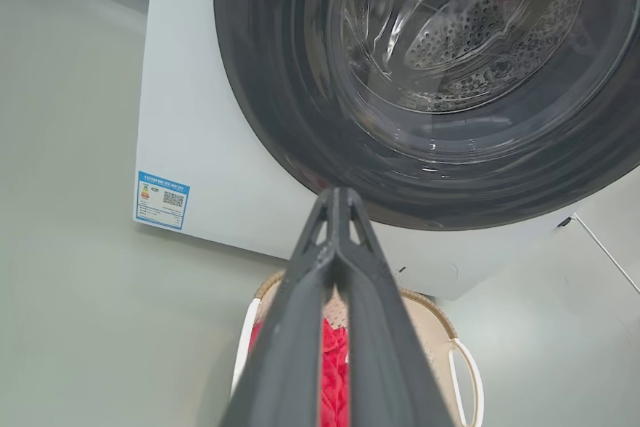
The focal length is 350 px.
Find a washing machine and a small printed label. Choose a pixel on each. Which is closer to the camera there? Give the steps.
Washing machine: at (446, 60), depth ≈ 40.2 cm
Small printed label: at (160, 194), depth ≈ 50.8 cm
Compare the depths: 40.2 < 50.8
Closer: washing machine
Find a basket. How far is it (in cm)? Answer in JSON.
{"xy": [434, 327], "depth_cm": 51.6}
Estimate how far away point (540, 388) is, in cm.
72.6
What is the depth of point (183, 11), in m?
0.336
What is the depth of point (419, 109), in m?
0.433
